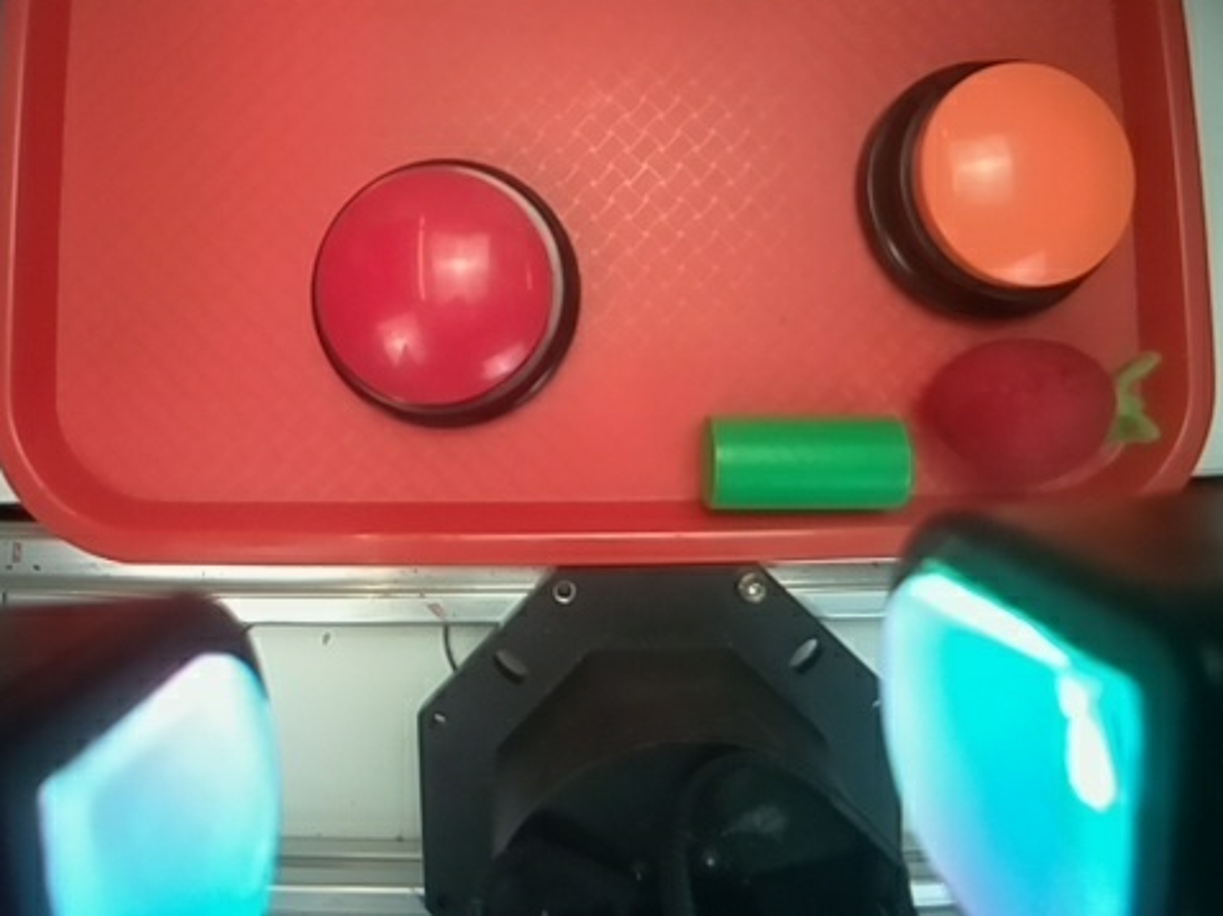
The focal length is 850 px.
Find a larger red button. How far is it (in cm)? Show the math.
Location: (431, 285)
Edges: (313, 294), (574, 294)
Apparent span = 574 - 313 = 261 px
Actual span: about 7.9 cm
Depth = focal length * actual span / apparent span = 850 * 7.9 / 261 = 25.7 cm
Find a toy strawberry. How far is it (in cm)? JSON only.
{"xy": [1024, 410], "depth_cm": 25.9}
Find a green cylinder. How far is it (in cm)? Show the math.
Location: (807, 461)
Edges: (704, 465), (914, 465)
Apparent span = 914 - 704 = 210 px
Actual span: about 6.6 cm
Depth = focal length * actual span / apparent span = 850 * 6.6 / 210 = 26.7 cm
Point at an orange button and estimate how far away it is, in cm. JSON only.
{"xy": [1019, 177], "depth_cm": 25.3}
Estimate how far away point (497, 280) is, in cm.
24.9
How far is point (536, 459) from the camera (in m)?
0.279
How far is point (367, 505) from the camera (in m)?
0.276
